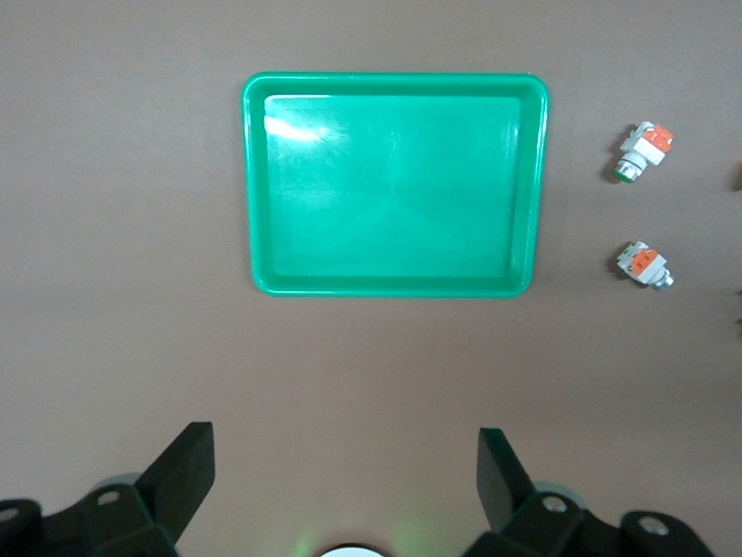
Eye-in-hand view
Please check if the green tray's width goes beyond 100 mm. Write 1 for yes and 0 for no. 1
